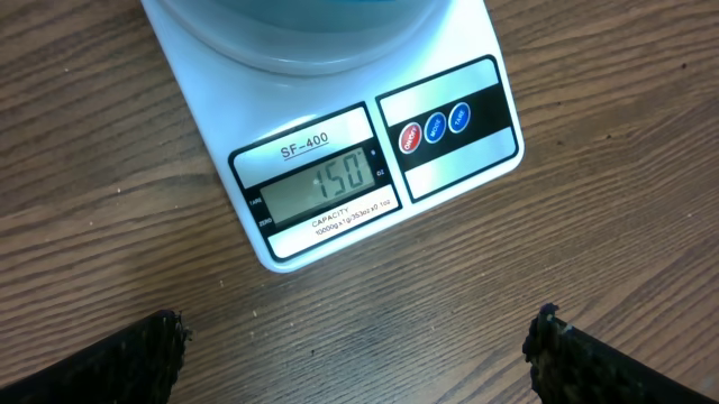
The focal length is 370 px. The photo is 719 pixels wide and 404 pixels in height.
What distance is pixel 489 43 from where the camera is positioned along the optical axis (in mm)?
186

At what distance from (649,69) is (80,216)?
0.338 meters

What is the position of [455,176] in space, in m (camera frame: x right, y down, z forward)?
(0.049, -0.014, 0.191)

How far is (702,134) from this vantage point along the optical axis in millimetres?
245

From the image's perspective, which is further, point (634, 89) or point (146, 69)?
point (634, 89)

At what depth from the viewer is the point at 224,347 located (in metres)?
0.183

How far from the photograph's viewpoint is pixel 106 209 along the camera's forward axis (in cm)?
17.0

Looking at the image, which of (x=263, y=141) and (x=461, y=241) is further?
(x=461, y=241)

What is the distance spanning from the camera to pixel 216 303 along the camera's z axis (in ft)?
0.595

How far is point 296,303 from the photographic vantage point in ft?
0.622

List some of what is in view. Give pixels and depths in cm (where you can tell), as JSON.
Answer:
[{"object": "bowl", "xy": [300, 5]}, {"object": "wooden counter", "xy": [584, 269], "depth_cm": 22.8}, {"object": "scale", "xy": [214, 112], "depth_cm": 15.9}]

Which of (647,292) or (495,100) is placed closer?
(495,100)

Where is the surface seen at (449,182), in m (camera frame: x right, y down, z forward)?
(0.046, -0.011, 0.190)

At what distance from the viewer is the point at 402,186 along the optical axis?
0.603 ft

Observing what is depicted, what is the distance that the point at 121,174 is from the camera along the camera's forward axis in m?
0.171

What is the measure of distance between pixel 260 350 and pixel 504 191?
162 millimetres

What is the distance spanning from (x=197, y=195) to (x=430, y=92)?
4.95 inches
